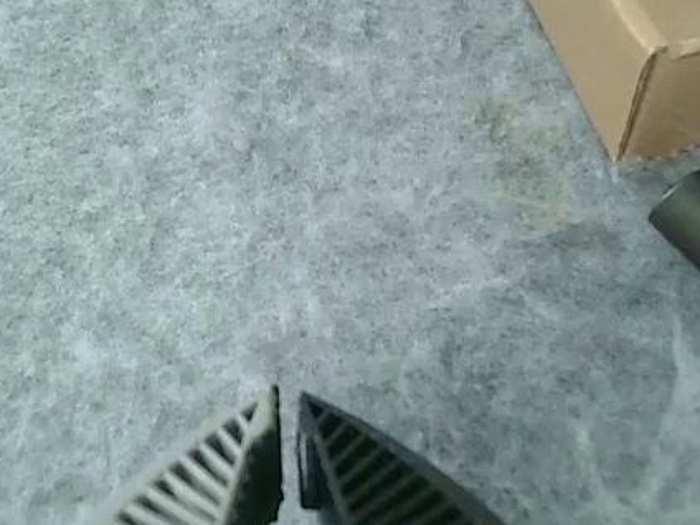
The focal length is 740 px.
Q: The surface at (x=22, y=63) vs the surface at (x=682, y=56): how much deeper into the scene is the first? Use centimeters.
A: 7.2
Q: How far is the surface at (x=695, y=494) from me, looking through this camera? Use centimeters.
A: 16.0
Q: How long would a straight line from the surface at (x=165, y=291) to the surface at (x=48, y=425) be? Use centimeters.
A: 4.5
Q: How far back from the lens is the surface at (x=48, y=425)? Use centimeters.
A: 19.0
